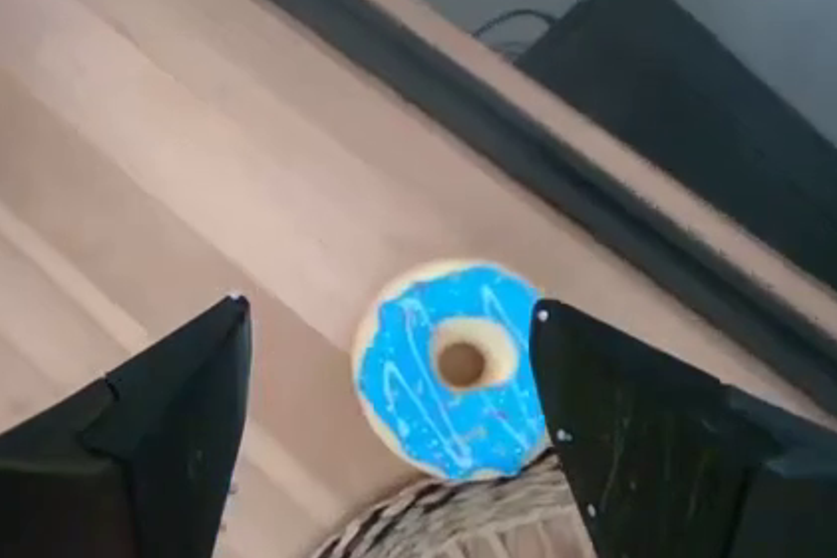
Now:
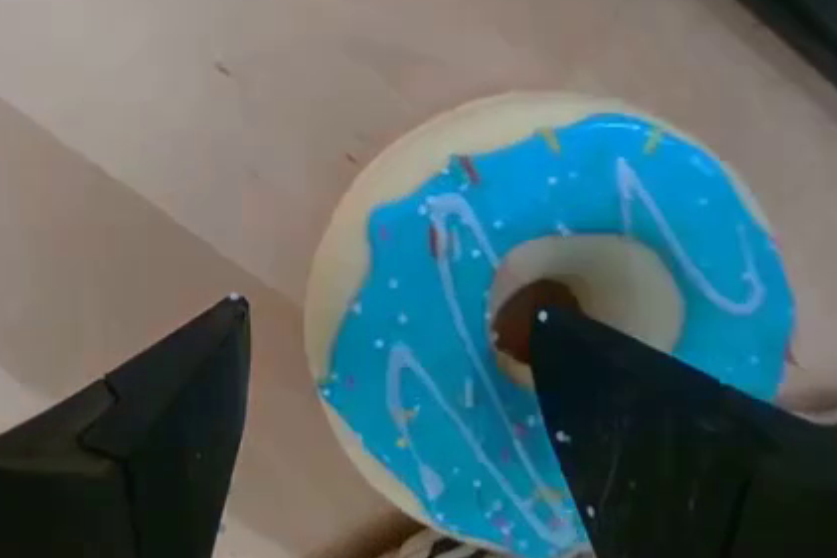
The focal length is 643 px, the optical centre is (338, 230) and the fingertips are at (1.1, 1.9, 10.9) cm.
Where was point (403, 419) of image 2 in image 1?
[391, 396]
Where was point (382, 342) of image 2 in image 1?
[382, 360]
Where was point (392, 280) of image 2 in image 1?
[386, 333]
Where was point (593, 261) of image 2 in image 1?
[476, 330]
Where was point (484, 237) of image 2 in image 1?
[426, 317]
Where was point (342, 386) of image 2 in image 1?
[365, 382]
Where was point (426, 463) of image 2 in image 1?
[401, 418]
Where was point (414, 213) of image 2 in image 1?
[396, 305]
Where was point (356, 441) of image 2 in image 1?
[370, 407]
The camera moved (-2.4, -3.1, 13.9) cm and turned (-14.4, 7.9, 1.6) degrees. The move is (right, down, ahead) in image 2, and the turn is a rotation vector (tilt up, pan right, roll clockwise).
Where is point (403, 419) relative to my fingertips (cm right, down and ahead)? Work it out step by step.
In image 1: (391, 396)
Lens distortion: small
Corrected for the turn = (391, 396) rotated by (14.4, -7.9, -1.6) degrees = (304, 230)
Parallax in y = 230 - 419 = -189 px
Pixels from centre = 230 - 230 = 0 px
Depth = (focal length * move down - pixels from centre * move ahead) / parallax = (643 * (-3.1) - 0 * 13.9) / (-189) = (-1993.3 - 0) / (-189) = -1993.3 / (-189) = 10.5 cm
Right of the camera = (x - centre x) * depth / focal length = (403 - 338) * 10.5 / 643 = 1.1 cm
Down from the camera = (y - centre y) * depth / focal length = (419 - 230) * 10.5 / 643 = 3.1 cm
From the fingertips = (right, down, depth) - fingertips = (1.1, 3.1, 10.5) - (1.1, 1.9, 10.9) = (0.0, 1.2, -0.4) cm
Is that point where the fingertips would close? maybe
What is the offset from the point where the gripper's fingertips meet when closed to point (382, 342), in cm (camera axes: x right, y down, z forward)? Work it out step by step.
In image 1: (382, 360)
Lens distortion: small
Corrected for the turn = (382, 360) rotated by (14.4, -7.9, -1.6) degrees = (294, 196)
Parallax in y = 196 - 342 = -146 px
Pixels from centre = 196 - 230 = -34 px
Depth = (focal length * move down - pixels from centre * move ahead) / parallax = (643 * (-3.1) - (-34) * 13.9) / (-146) = (-1993.3 - (-472.6)) / (-146) = -1520.7 / (-146) = 10.4 cm
Right of the camera = (x - centre x) * depth / focal length = (382 - 338) * 10.4 / 643 = 0.7 cm
Down from the camera = (y - centre y) * depth / focal length = (342 - 230) * 10.4 / 643 = 1.8 cm
From the fingertips = (right, down, depth) - fingertips = (0.7, 1.8, 10.4) - (1.1, 1.9, 10.9) = (-0.4, -0.1, -0.5) cm
Is that point where the fingertips would close? yes
